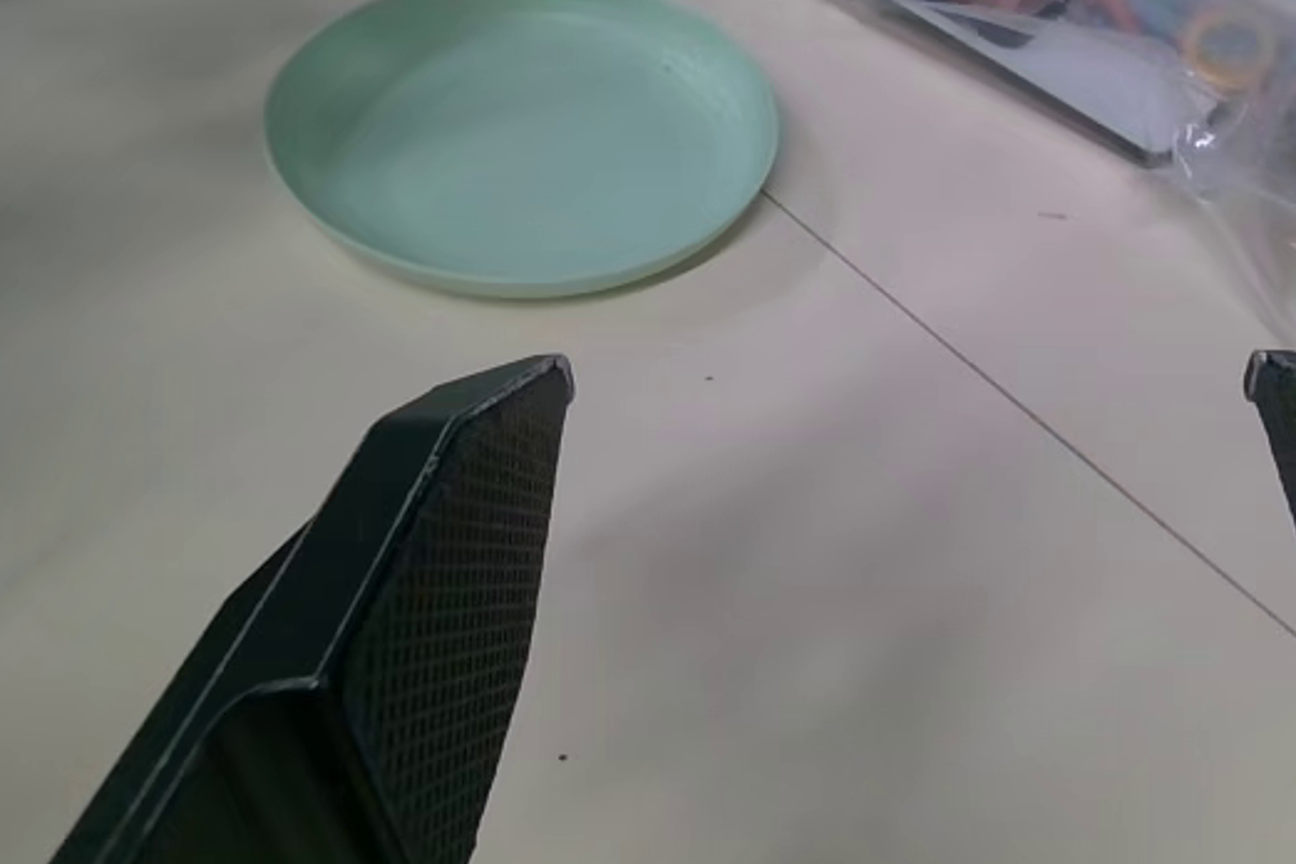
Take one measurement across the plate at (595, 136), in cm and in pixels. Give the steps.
Real span ~ 19.7 cm
Opposite edges: (264, 136), (778, 136)
Apparent span = 778 - 264 = 514 px
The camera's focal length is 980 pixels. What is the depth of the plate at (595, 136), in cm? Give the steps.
Depth = focal length * real span / apparent span = 980 * 19.7 / 514 = 37.6 cm
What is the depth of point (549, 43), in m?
0.433
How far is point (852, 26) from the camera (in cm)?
49.6
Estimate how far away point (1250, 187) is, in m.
0.398
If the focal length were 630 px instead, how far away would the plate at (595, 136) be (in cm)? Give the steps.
Depth = focal length * real span / apparent span = 630 * 19.7 / 514 = 24.1 cm
